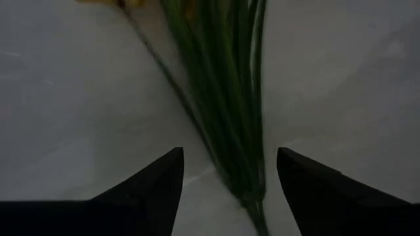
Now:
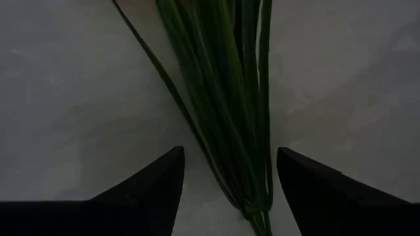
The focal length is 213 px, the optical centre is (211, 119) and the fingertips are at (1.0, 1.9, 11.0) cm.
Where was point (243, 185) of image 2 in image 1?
[242, 179]
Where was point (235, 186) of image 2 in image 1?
[234, 179]
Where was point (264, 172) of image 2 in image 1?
[257, 165]
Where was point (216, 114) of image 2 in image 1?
[221, 119]
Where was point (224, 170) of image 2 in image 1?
[226, 166]
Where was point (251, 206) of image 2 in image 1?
[247, 195]
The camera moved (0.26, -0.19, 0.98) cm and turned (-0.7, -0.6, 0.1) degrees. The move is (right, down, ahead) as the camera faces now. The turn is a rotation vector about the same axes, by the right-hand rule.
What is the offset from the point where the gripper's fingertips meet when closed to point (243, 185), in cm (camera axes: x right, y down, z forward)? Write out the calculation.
Match in image 1: (242, 179)
Lens distortion: small
Corrected for the turn = (242, 179) rotated by (0.7, 0.6, -0.1) degrees = (244, 176)
Parallax in y = 176 - 185 = -9 px, too small to triangulate
Depth by eye ≈ 10.4 cm
Right of the camera = (x - centre x) × depth / focal length = (243 - 211) × 10.4 / 213 = 1.6 cm
Down from the camera = (y - centre y) × depth / focal length = (185 - 119) × 10.4 / 213 = 3.2 cm
Offset = (right, down, depth) - fingertips = (1.6, 3.2, 10.4) - (1.0, 1.9, 11.0) = (0.6, 1.3, -0.6) cm
Would closing now pinch that exact spot? maybe
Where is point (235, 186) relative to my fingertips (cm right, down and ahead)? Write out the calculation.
Match in image 1: (234, 179)
Lens distortion: small
Corrected for the turn = (234, 179) rotated by (0.7, 0.6, -0.1) degrees = (236, 176)
Parallax in y = 176 - 186 = -10 px
Pixels from centre = 176 - 119 = 57 px
Depth = (focal length × move down - pixels from centre × move ahead) / parallax = (213 × (-0.19) - 57 × 0.98) / (-10) = (-40.47 - 55.86) / (-10) = -96.33 / (-10) = 9.6 cm
Right of the camera = (x - centre x) × depth / focal length = (235 - 211) × 9.6 / 213 = 1.1 cm
Down from the camera = (y - centre y) × depth / focal length = (186 - 119) × 9.6 / 213 = 3.0 cm
Offset = (right, down, depth) - fingertips = (1.1, 3.0, 9.6) - (1.0, 1.9, 11.0) = (0.1, 1.1, -1.4) cm
Would closing now pinch that exact spot? yes
